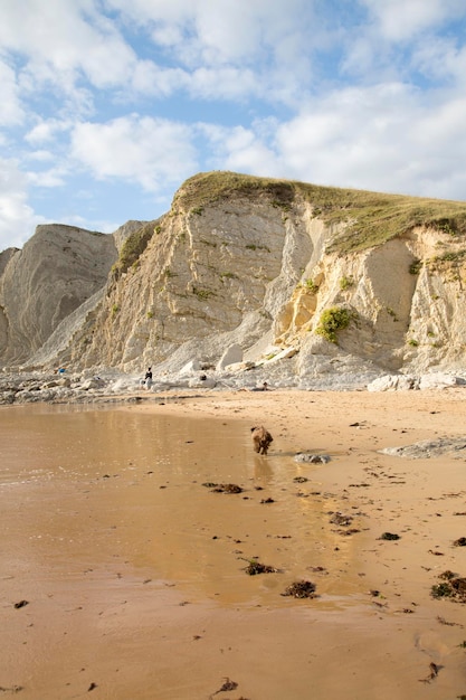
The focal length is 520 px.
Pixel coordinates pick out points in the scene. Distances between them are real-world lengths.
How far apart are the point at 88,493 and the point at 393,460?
462cm

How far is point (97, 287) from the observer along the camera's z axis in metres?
61.8

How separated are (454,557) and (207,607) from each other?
6.99 feet

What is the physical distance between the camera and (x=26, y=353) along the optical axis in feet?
185

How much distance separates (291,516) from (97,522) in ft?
6.83

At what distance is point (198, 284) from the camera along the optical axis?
35.6m

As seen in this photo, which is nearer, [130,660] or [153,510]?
[130,660]

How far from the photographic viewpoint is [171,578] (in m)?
4.10

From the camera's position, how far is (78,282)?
61.4 m

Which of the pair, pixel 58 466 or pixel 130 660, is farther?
pixel 58 466

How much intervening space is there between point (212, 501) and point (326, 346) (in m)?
19.2

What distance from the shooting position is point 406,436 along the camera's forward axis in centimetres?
1032

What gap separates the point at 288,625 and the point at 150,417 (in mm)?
12886

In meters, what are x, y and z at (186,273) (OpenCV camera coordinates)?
(-3.25, -5.30, 36.09)

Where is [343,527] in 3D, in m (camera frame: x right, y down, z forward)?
(1.11, 1.78, 5.23)

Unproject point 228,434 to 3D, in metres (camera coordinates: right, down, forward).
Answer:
(-0.10, 1.91, 11.83)

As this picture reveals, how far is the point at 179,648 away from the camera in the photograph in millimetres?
3064

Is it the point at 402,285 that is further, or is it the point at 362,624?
the point at 402,285

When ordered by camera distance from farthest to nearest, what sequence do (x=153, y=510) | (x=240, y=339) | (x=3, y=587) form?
(x=240, y=339) → (x=153, y=510) → (x=3, y=587)

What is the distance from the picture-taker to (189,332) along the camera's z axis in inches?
1347

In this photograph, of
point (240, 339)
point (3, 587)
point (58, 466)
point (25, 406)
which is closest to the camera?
point (3, 587)

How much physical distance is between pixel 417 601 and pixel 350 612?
0.51 metres

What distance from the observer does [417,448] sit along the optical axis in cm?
854
